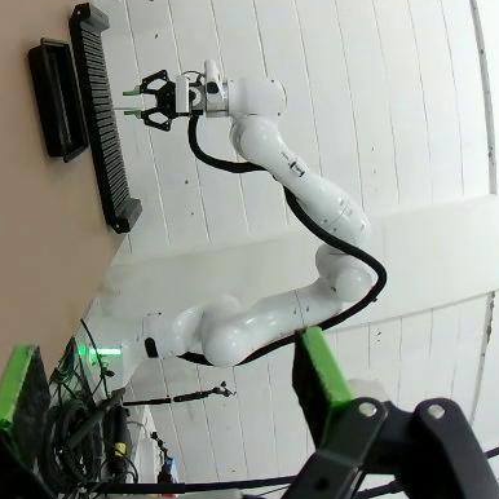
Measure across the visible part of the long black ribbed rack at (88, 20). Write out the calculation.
Actual size: about 47.8 cm
Opposite edges: (85, 5), (125, 231)
Apparent size = sqrt((125 - 85)^2 + (231 - 5)^2) = 230 px
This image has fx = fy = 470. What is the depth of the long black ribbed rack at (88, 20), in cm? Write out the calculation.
Depth = focal length * actual size / apparent size = 470 * 47.8 / 230 = 97.7 cm
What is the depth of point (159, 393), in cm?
242.8
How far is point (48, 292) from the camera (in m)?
0.61
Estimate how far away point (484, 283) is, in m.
2.11
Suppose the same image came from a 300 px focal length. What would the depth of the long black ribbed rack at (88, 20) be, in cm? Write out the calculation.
Depth = focal length * actual size / apparent size = 300 * 47.8 / 230 = 62.3 cm
